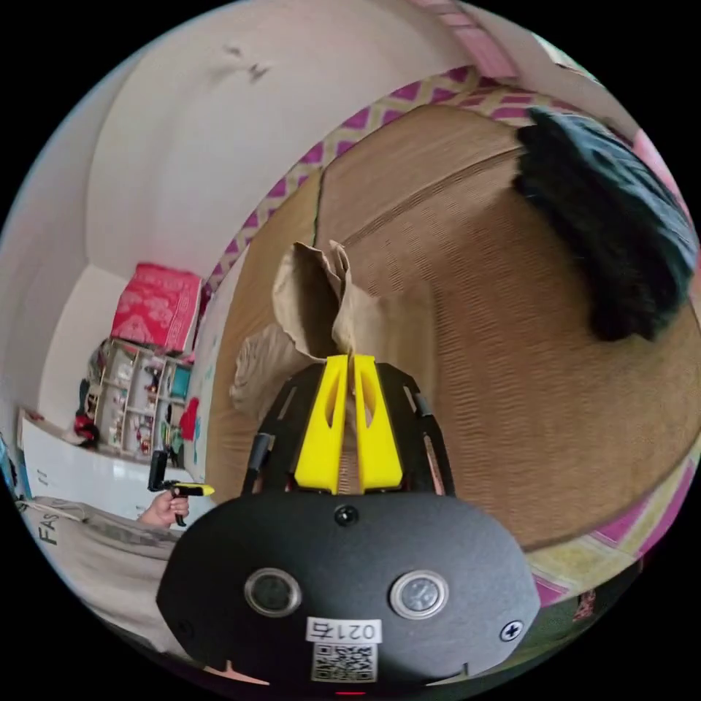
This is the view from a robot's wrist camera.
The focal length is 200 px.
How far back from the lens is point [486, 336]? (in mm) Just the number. 317
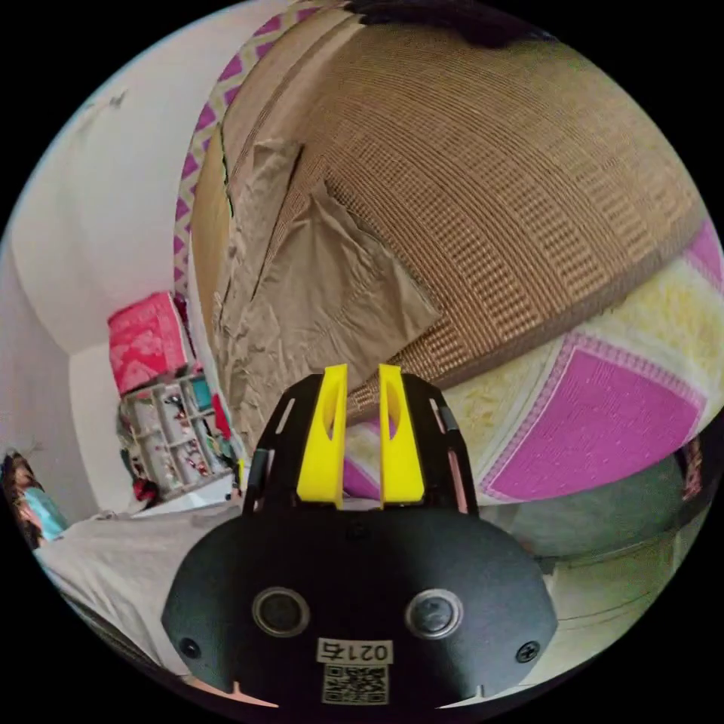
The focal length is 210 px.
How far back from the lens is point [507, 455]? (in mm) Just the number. 234
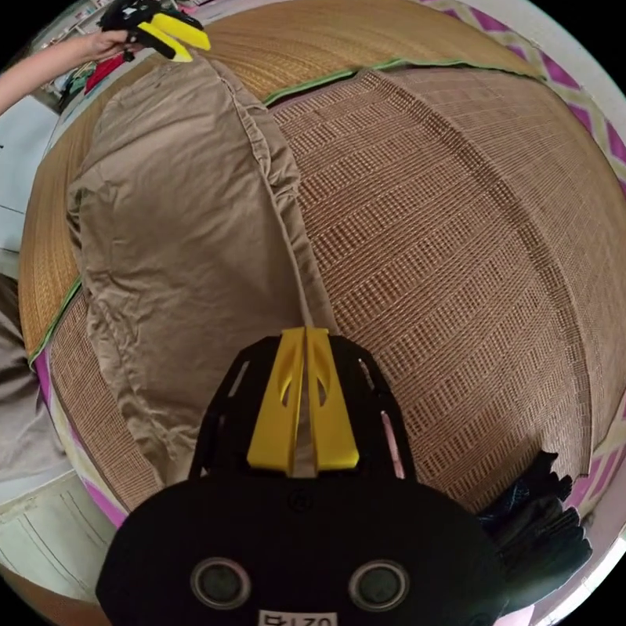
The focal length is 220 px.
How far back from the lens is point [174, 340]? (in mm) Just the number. 253
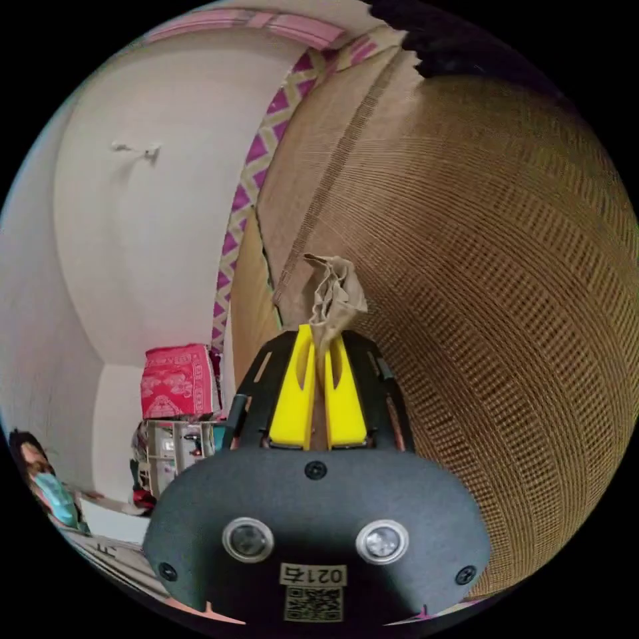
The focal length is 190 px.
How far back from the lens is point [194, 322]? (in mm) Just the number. 2165
